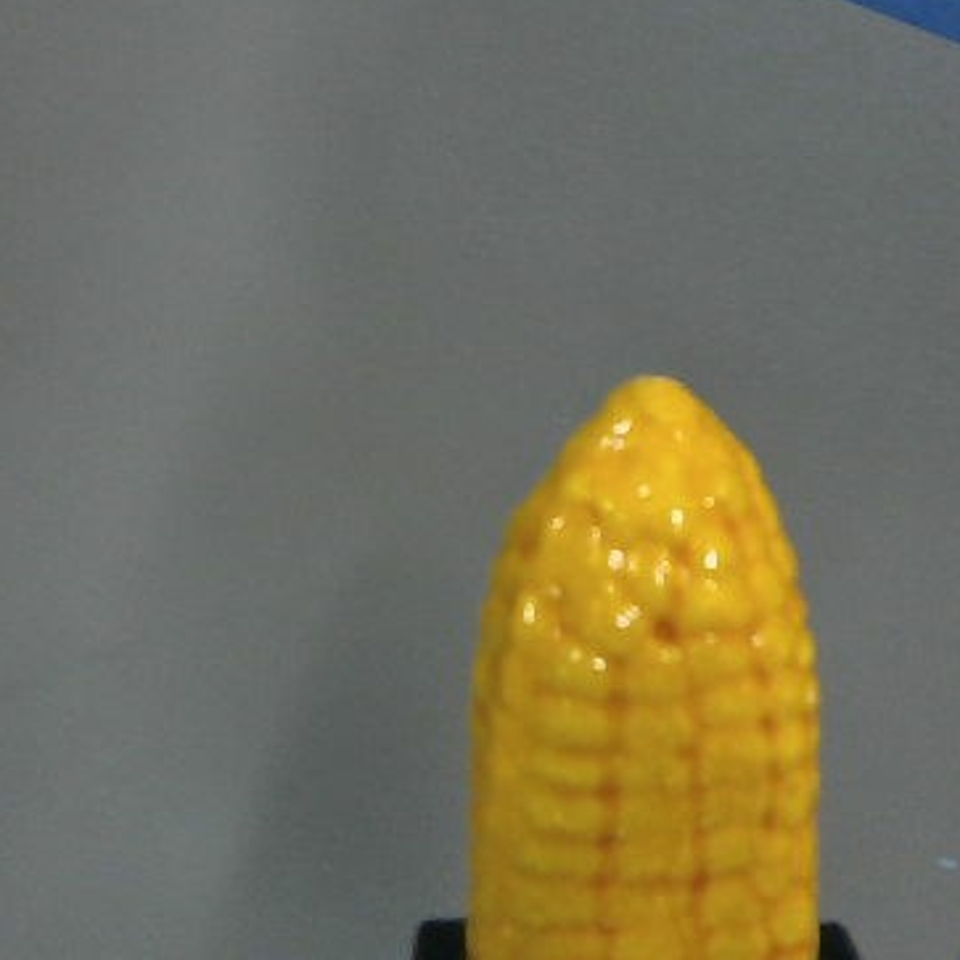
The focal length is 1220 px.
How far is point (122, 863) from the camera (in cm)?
29.4
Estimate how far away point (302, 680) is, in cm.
28.6
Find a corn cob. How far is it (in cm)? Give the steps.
Pixel: (643, 710)
Endpoints: (477, 669), (813, 669)
Apparent span = 813 − 477 = 336 px
Physical span ≈ 3.8 cm
Distance from the camera = focal length × physical span ÷ apparent span = 1220 × 3.8 ÷ 336 = 13.8 cm
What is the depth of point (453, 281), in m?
0.28
